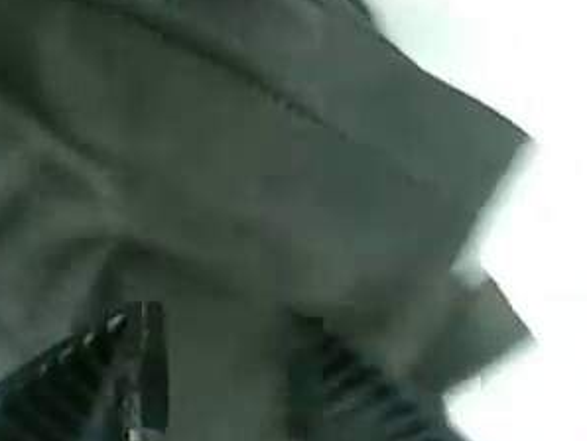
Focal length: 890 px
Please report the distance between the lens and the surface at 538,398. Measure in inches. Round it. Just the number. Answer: 8
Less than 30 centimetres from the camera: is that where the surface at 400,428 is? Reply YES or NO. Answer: YES
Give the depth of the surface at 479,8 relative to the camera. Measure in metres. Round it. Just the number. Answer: 0.18
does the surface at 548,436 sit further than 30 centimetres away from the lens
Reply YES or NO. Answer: NO
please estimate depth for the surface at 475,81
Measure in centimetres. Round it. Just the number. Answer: 18
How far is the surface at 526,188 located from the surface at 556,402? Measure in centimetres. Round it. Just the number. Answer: 5
